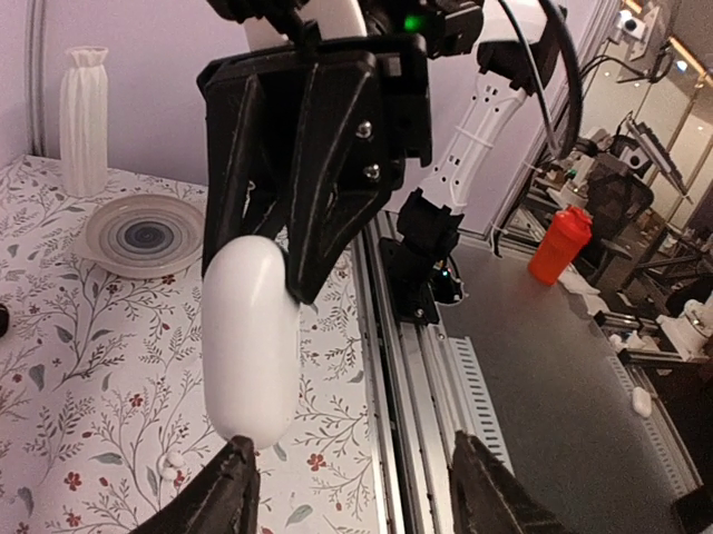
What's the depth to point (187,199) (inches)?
I'd estimate 23.8 inches.
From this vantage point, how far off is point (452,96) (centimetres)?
The camera is 64.4 centimetres from point (452,96).
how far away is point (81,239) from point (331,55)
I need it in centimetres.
Just about 45.9 centimetres.
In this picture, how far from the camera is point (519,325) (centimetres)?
Maybe 59.9 centimetres.
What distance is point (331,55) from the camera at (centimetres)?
Around 12.5 centimetres.
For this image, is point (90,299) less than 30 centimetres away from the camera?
no
